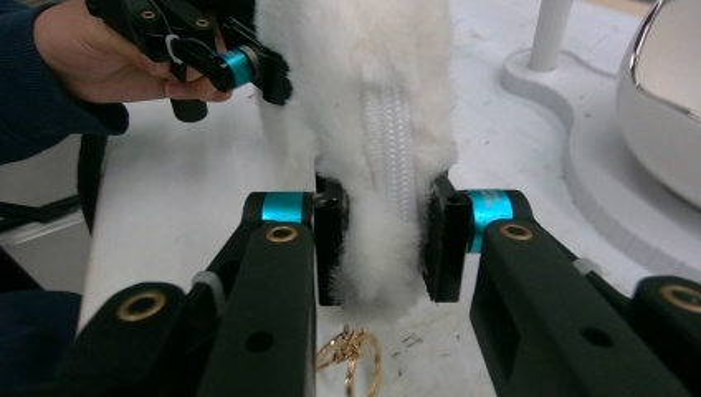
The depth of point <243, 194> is 10.2 in.
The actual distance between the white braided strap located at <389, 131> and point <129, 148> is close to 12.6 in.
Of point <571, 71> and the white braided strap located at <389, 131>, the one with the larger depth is point <571, 71>.
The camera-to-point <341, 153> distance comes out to 3.9 in.
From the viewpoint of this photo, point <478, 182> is 9.0 in away.
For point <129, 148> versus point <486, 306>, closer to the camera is point <486, 306>.
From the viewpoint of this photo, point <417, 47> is 3.9 in away.
